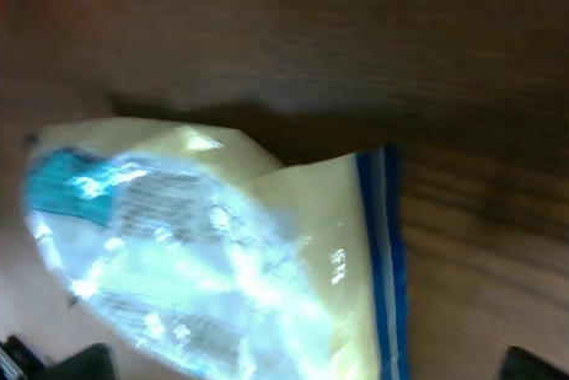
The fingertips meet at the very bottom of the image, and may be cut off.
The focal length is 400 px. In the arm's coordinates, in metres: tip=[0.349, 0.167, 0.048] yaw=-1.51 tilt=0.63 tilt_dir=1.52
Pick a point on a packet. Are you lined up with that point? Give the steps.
Packet: at (227, 252)
Going straight down, the gripper lands at: (397, 277)
Error right in the image ≈ -0.061 m
Error up in the image ≈ -0.001 m
Image right, in the arm's axes = (cos(yaw), sin(yaw)) = (cos(-1.51), sin(-1.51)) = (0.061, -0.998)
Image up, in the arm's axes = (-sin(yaw), cos(yaw)) = (0.998, 0.061)
Move = error right · image right + error up · image up = -0.061 · (0.061, -0.998) + (-0.001) · (0.998, 0.061) = (-0.005, 0.061) m
Goal = tip + move = (0.349, 0.167) + (-0.005, 0.061) = (0.344, 0.228) m
Length of the move = √((-0.005)² + 0.061²) = 0.061 m
Lined up (within 0.02 m)? 0.061 ≥ 0.02, so no
